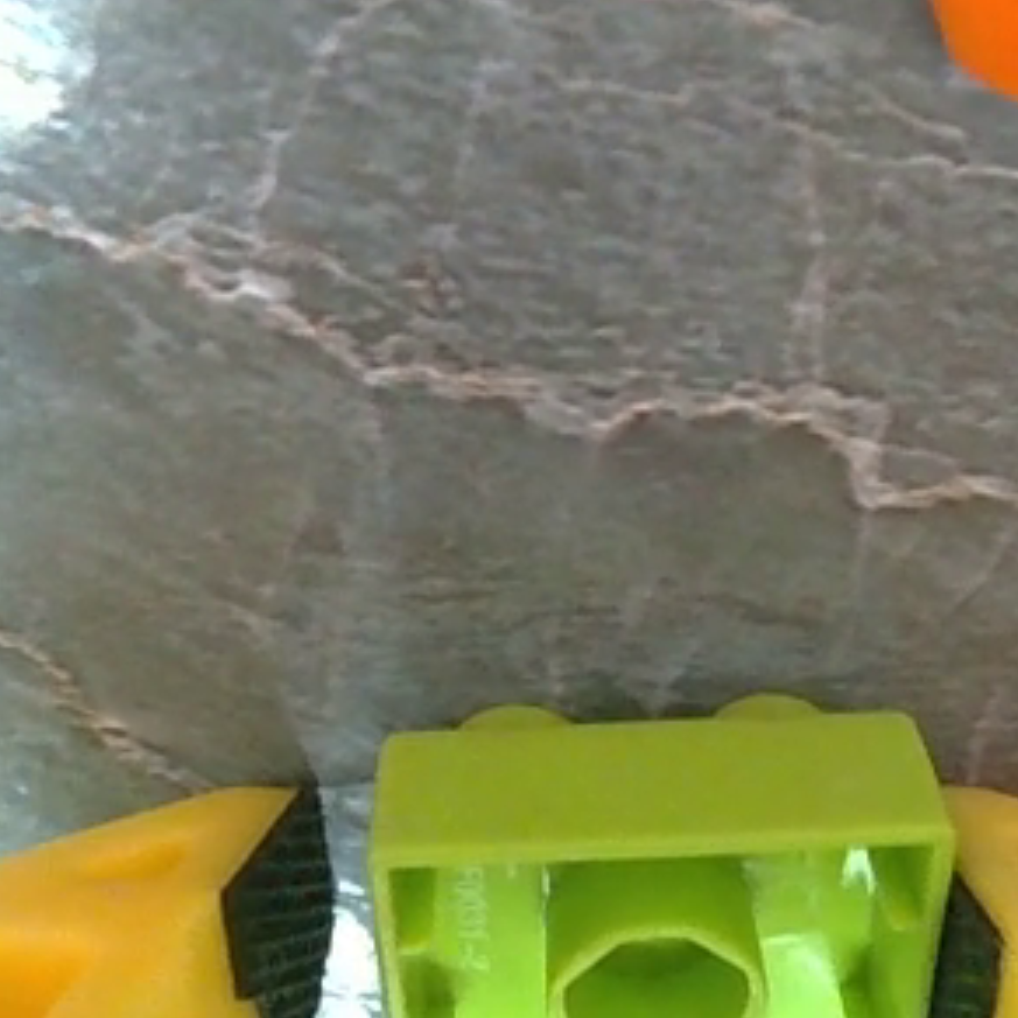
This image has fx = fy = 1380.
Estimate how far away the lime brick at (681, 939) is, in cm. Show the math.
True size ≈ 3.2 cm
Edges: (383, 939), (939, 939)
Size in pixels = 939 - 383 = 556 px
Distance = focal length * true size / size in pixels = 1380 * 3.2 / 556 = 7.9 cm
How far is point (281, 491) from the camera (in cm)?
7.8
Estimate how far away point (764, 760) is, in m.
0.079
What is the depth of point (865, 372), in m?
0.076
